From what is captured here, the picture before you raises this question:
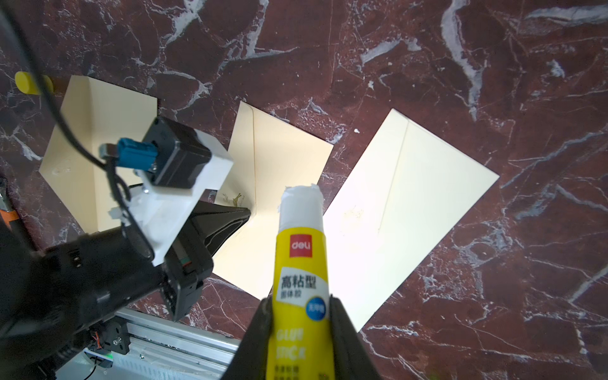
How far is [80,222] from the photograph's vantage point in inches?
12.51

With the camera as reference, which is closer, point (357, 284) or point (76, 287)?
point (76, 287)

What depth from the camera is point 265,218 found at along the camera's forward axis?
0.861ft

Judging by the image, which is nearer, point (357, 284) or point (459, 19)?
point (459, 19)

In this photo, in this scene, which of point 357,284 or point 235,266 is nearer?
point 357,284

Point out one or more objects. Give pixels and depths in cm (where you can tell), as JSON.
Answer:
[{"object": "yellow cap", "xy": [28, 82]}, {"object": "glue stick", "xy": [300, 279], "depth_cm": 8.6}]

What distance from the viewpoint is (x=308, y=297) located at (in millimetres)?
82

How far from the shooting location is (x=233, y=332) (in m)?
0.329

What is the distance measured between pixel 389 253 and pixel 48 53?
49.8 centimetres

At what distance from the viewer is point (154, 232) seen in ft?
0.482

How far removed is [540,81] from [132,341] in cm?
65.0

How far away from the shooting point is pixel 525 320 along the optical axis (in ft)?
0.714

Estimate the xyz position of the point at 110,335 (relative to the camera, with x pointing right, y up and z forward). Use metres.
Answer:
(-0.351, -0.258, 0.396)

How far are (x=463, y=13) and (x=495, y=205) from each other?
0.158m

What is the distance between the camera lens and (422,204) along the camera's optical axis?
214 mm

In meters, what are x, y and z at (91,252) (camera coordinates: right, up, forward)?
(-0.143, -0.042, 0.147)

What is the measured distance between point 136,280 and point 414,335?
0.291m

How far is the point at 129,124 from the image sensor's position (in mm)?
280
